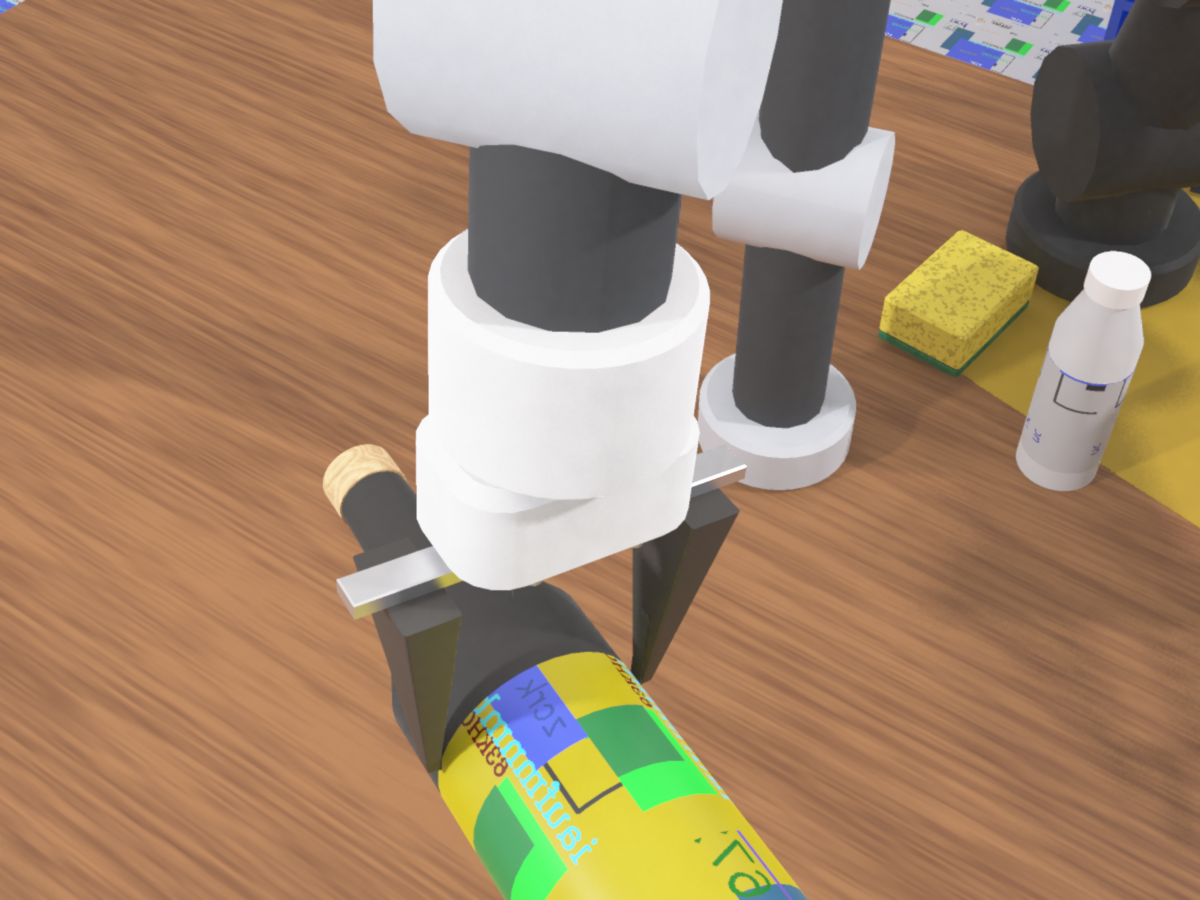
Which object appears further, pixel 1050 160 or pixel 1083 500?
pixel 1050 160

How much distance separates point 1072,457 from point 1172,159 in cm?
19.9

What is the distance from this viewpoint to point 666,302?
0.371m

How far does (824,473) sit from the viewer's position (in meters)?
0.833

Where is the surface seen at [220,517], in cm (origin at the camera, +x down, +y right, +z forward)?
(3.8, -21.4, 82.4)

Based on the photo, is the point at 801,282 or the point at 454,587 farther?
the point at 801,282

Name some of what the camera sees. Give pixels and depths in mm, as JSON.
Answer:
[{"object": "sponge", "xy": [957, 302], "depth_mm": 893}]

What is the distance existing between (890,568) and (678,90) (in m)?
0.537

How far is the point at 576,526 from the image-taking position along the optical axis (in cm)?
40.0

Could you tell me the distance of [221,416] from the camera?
2.879 ft

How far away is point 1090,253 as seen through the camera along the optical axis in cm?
92.3

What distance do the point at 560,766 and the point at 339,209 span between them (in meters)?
0.648

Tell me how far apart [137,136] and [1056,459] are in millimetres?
689

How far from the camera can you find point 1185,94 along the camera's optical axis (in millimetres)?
827

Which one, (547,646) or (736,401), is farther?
(736,401)

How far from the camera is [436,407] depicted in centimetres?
38.7

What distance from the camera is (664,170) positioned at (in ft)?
1.035

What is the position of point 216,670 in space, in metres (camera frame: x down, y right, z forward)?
(0.114, -0.198, 0.754)
